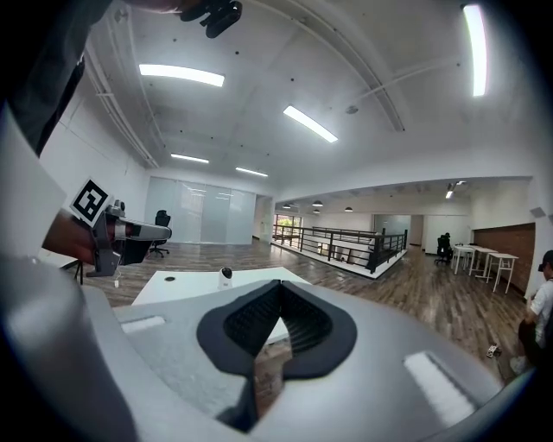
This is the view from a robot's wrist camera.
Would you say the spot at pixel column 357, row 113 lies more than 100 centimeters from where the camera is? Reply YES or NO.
YES
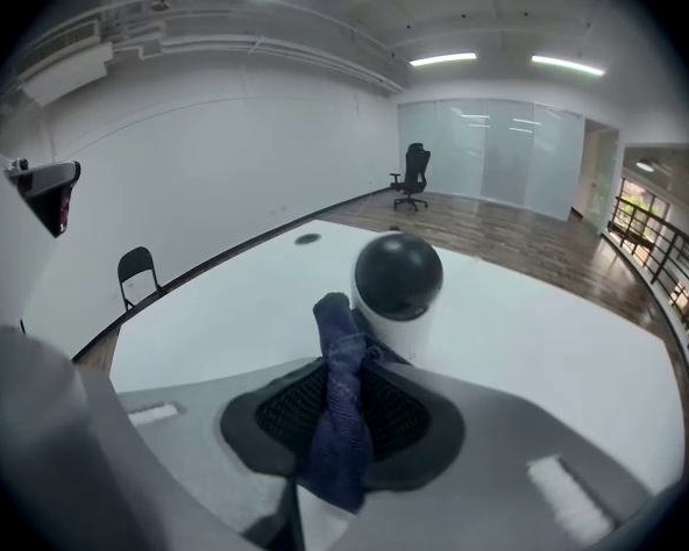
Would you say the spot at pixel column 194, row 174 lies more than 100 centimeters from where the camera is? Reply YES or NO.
YES
